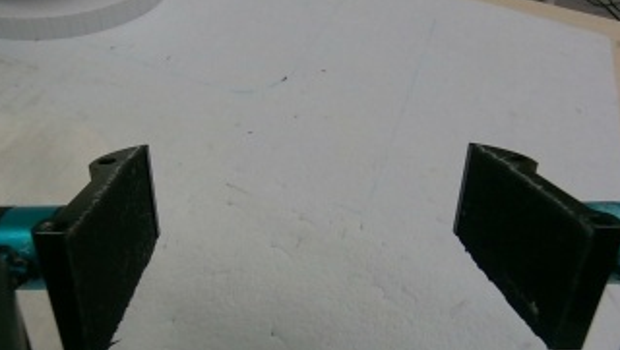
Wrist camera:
Question: From the viewpoint of this shot, is the point at (576, 209) under 100 mm away? Reply YES or NO.
Answer: YES

Question: From the viewpoint of this shot, is the point at (276, 267) under 70 mm away? Reply YES or NO.
Answer: NO

Question: From the viewpoint of this shot, is the point at (219, 349) under 60 mm away? Reply YES or NO.
Answer: NO

Question: From the viewpoint of this shot, is the point at (248, 68) under 200 mm away? Reply YES or NO.
Answer: NO

Question: From the viewpoint of this shot, is the point at (599, 178) under 100 mm away? Reply YES or NO.
Answer: NO

Question: From the viewpoint of this shot, is the point at (347, 122) under 500 mm away? Reply YES or NO.
Answer: YES

Question: Work out how far the point at (380, 130) is from the point at (248, 68).
Answer: Estimated: 90 mm.

Question: Depth of the point at (380, 130) from the viewer?
Answer: 236 mm or so.

